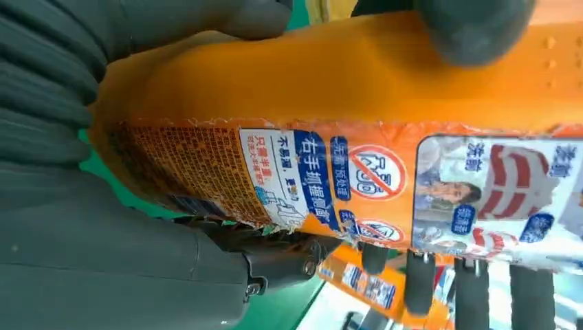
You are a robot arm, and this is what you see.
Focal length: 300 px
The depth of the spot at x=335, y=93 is 93 mm.
